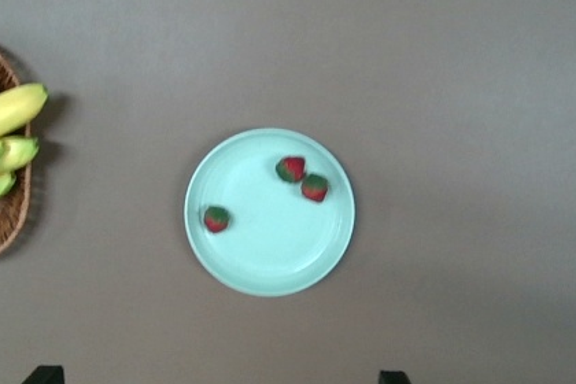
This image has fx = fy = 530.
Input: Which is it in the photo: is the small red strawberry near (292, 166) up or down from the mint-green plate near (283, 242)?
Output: up
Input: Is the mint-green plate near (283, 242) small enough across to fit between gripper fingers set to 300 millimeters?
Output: yes
